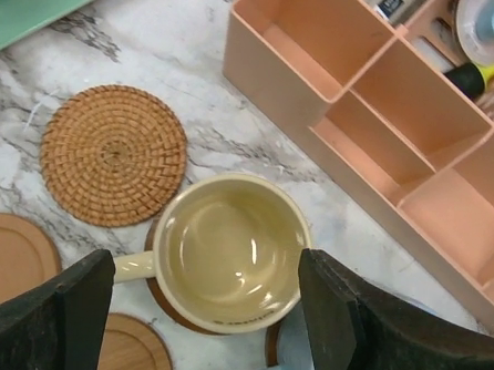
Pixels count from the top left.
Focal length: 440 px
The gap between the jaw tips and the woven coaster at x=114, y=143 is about 20 cm.
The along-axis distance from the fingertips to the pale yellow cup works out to 10 cm.
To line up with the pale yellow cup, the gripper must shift right.
